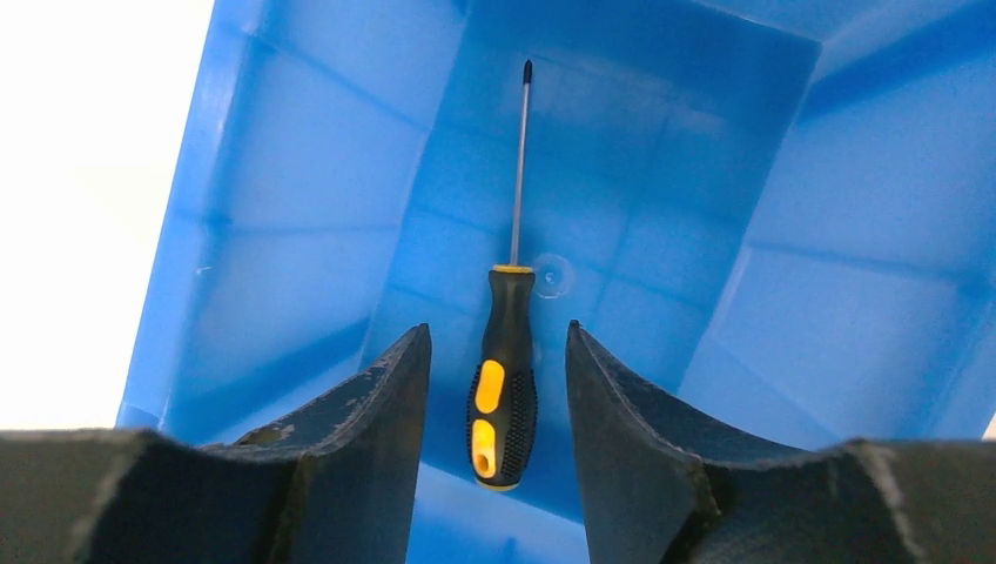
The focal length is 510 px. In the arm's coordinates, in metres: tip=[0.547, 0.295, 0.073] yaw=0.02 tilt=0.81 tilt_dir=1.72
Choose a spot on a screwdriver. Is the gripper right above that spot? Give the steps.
Screwdriver: pixel (503, 388)
Spot straight below the gripper: (510, 321)
Error right in the picture ≈ -0.002 m
Error up in the picture ≈ -0.024 m
Picture right, in the arm's axes = (cos(yaw), sin(yaw)) = (cos(0.02), sin(0.02)) = (1.000, 0.020)
Picture up, in the arm's axes = (-sin(yaw), cos(yaw)) = (-0.020, 1.000)
Move = error right * picture right + error up * picture up = -0.002 * (1.000, 0.020) + (-0.024) * (-0.020, 1.000) = (-0.002, -0.024) m
New position = tip + move = (0.547, 0.295) + (-0.002, -0.024) = (0.545, 0.271) m
Distance to move = sqrt((-0.002)^2 + (-0.024)^2) = 0.024 m
Lined up (within 0.02 m)? 0.024 >= 0.02, so no
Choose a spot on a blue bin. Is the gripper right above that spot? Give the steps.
Blue bin: pixel (759, 220)
Spot straight below the gripper: (510, 321)
Error right in the picture ≈ 0.089 m
Error up in the picture ≈ 0.036 m
Picture right, in the arm's axes = (cos(yaw), sin(yaw)) = (cos(0.02), sin(0.02)) = (1.000, 0.020)
Picture up, in the arm's axes = (-sin(yaw), cos(yaw)) = (-0.020, 1.000)
Move = error right * picture right + error up * picture up = 0.089 * (1.000, 0.020) + 0.036 * (-0.020, 1.000) = (0.088, 0.038) m
New position = tip + move = (0.547, 0.295) + (0.088, 0.038) = (0.635, 0.333) m
Distance to move = sqrt(0.088^2 + 0.038^2) = 0.096 m
Lined up (within 0.02 m)? 0.096 >= 0.02, so no
